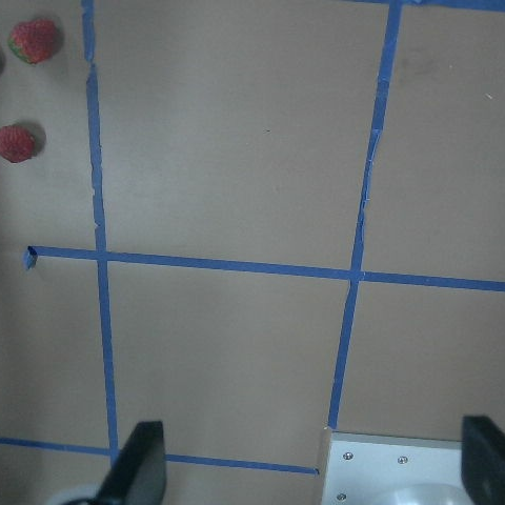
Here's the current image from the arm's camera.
**How far from the tips of my gripper is the strawberry located at (32,41) (inches)? Round it. Number only.**
14

